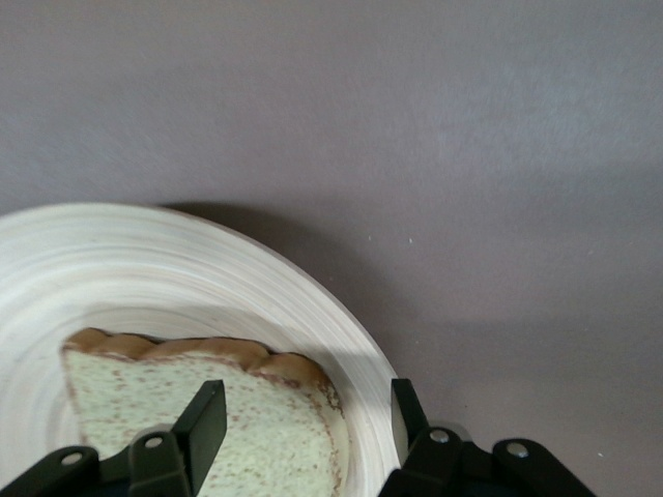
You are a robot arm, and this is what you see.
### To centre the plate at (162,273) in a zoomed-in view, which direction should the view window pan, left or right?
Left.

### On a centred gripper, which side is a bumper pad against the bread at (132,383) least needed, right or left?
Right.

